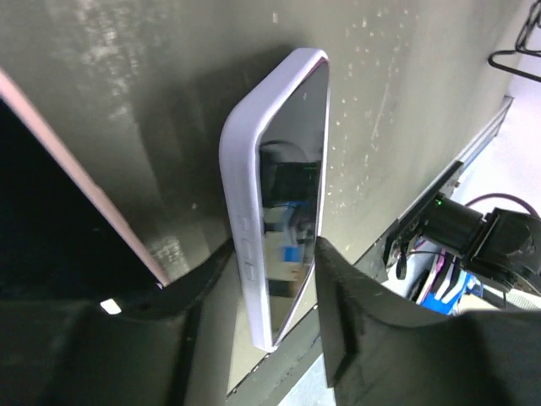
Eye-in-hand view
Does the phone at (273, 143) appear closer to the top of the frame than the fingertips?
yes
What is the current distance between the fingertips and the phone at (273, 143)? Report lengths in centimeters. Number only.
5.9
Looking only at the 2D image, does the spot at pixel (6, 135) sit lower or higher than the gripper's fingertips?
higher
